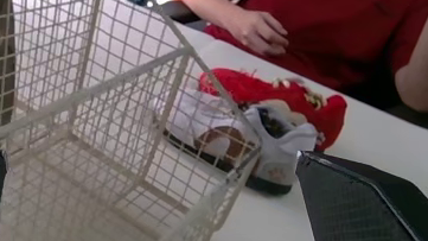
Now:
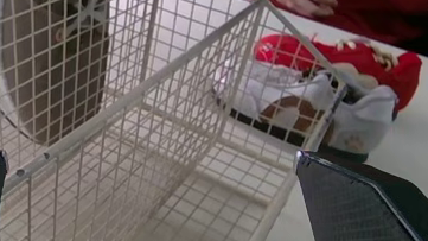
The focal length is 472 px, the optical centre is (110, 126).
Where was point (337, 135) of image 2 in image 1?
[263, 166]
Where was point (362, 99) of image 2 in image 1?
[287, 133]
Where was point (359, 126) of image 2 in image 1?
[284, 159]
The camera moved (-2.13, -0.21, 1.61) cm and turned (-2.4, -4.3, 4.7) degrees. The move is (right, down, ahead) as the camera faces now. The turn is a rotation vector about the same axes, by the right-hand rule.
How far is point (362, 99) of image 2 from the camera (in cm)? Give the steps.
Match in image 1: (287, 133)
Lens distortion: small
Without the rotation = (287, 133) rotated by (2.4, 4.3, -4.7) degrees = (328, 97)
Parallax in x = 328 − 362 = -34 px
Pixels from centre = 328 − 110 = 218 px
Depth = (focal length × move right − pixels from centre × move ahead) / parallax = (472 × (-2.13) − 218 × 1.61) / (-34) = (-1005.36 − 350.98) / (-34) = -1356.34 / (-34) = 39.9 cm
